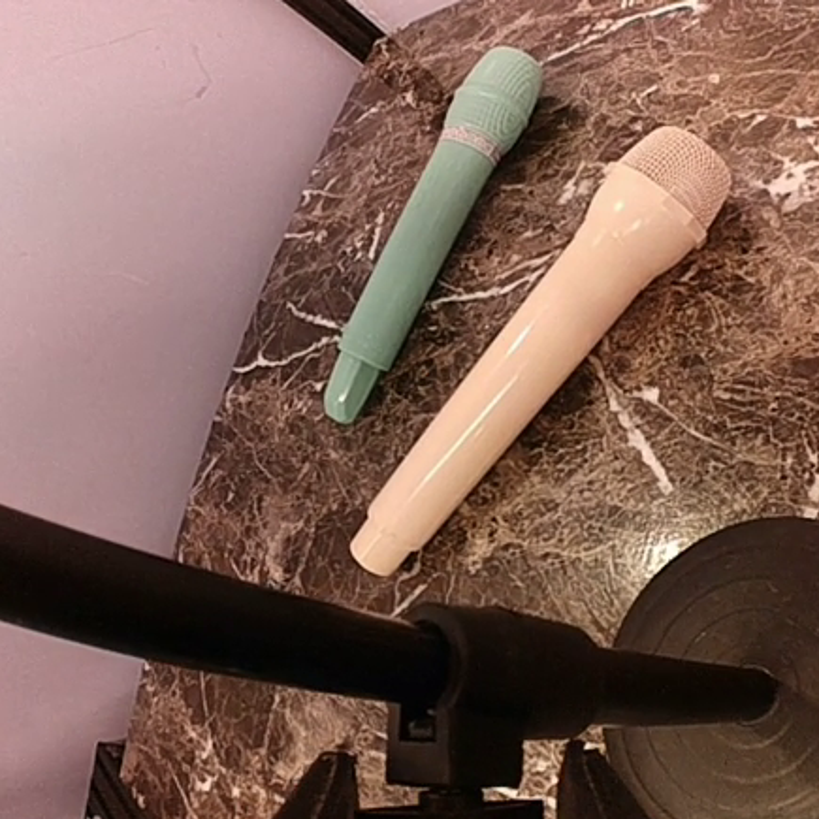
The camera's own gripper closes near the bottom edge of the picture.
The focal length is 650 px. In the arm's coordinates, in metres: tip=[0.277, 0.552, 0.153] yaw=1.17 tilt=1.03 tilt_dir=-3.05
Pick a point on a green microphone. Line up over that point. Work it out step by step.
Green microphone: pixel (488, 113)
Where the gripper would land: (459, 781)
Offset right in the picture ≈ -0.054 m (measured parallel to the ground, though from here the point appears right of the landing spot)
Offset up in the picture ≈ 0.305 m
Picture right, in the arm's axes = (cos(yaw), sin(yaw)) = (cos(1.17), sin(1.17)) = (0.390, 0.921)
Picture up, in the arm's axes = (-sin(yaw), cos(yaw)) = (-0.921, 0.390)
Move = offset right * picture right + offset up * picture up = -0.054 * (0.390, 0.921) + 0.305 * (-0.921, 0.390) = (-0.302, 0.069) m
New position = tip + move = (0.277, 0.552) + (-0.302, 0.069) = (-0.025, 0.621) m
Distance to move = sqrt((-0.302)^2 + 0.069^2) = 0.310 m
Lined up already (within 0.02 m)? 0.310 >= 0.02, so no
